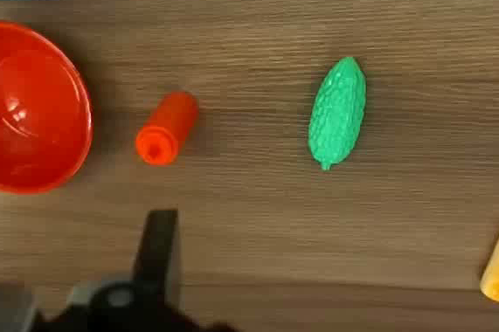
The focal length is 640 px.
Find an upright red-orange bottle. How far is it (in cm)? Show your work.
Position in the image: (166, 127)
Edge pixels: (148, 117), (186, 138)
Size in pixels = sqrt((186 - 148)^2 + (138 - 117)^2) = 43 px
Actual size ≈ 3.6 cm
Distance = focal length * actual size / size in pixels = 640 * 3.6 / 43 = 53.6 cm
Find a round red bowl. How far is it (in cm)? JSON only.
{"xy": [9, 107], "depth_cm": 61.2}
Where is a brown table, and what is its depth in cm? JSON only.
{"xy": [450, 22], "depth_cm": 52.4}
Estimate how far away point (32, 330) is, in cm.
10.6
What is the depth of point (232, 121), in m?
0.59
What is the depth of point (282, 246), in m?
0.63
